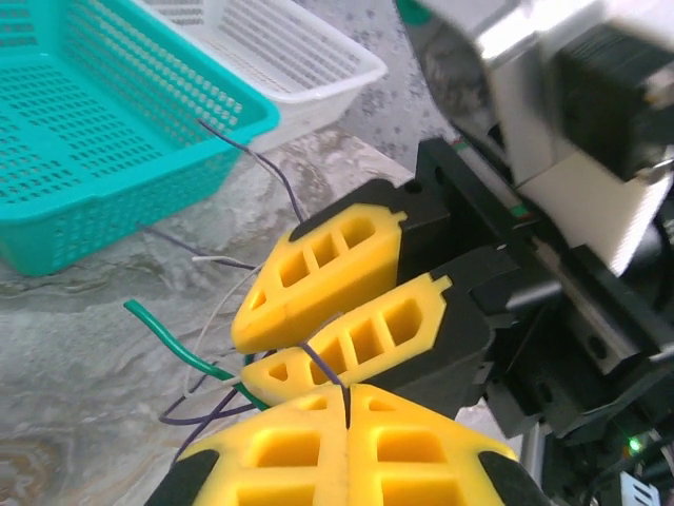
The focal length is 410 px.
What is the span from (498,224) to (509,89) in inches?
1.89

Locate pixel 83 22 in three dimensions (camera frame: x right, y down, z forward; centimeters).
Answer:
(-28.5, -25.5, 45.1)

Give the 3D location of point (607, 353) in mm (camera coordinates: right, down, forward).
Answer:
(63, 24, 98)

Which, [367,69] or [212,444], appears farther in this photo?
[367,69]

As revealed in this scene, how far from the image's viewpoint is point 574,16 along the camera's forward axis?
0.065 metres

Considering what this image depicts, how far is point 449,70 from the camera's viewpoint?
99 mm

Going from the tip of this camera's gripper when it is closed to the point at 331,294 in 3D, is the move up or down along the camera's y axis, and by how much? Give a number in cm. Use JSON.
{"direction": "up", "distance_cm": 2.2}

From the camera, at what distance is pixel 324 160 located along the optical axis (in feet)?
1.823

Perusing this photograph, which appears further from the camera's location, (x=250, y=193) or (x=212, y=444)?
(x=250, y=193)

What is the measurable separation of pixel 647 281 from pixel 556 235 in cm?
3.6

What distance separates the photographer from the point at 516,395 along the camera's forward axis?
0.410 ft

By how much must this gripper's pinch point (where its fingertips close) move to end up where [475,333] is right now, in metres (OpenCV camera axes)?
(0.030, -0.016, 0.005)

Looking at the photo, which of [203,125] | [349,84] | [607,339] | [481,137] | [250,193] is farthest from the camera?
[349,84]

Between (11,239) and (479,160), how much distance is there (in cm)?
27.2

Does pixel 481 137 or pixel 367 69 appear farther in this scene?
pixel 367 69

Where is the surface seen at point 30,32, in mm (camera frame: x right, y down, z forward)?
(-349, -247, 458)

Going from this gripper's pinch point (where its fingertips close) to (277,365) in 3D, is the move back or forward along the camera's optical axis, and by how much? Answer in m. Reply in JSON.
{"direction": "forward", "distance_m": 0.020}

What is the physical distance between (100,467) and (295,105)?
13.78 inches

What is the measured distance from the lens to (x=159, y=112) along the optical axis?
0.446m

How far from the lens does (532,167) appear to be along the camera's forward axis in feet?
0.312

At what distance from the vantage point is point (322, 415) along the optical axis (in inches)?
2.96

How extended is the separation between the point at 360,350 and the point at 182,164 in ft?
0.758

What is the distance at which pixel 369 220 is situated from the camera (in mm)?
129

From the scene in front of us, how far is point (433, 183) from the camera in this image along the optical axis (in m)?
0.138

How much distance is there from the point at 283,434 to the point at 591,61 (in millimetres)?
80

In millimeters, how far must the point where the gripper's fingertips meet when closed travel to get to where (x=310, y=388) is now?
15

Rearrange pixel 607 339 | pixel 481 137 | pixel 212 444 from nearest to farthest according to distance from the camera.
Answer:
1. pixel 212 444
2. pixel 607 339
3. pixel 481 137
